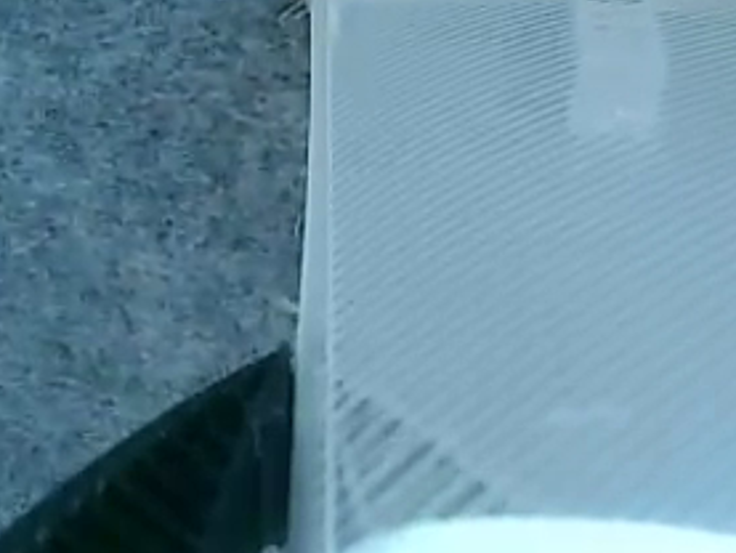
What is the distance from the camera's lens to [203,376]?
0.279 m

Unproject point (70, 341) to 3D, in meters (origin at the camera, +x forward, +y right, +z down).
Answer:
(0.276, -0.068, 0.015)

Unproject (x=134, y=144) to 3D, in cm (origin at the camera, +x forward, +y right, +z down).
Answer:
(27.1, -5.3, -3.0)

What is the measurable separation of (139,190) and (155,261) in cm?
1.7

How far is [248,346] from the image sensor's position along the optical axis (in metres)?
0.281

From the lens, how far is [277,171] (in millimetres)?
275

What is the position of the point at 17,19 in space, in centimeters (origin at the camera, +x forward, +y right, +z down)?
(26.4, -7.8, -5.7)

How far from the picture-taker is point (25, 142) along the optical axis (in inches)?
10.56

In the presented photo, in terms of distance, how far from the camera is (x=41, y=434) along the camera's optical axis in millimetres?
278

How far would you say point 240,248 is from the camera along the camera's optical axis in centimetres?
27.8

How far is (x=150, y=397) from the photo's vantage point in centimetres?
27.8

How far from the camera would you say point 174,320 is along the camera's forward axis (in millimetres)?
278

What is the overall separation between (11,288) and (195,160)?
0.167ft

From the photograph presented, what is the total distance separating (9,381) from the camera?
27.6 centimetres
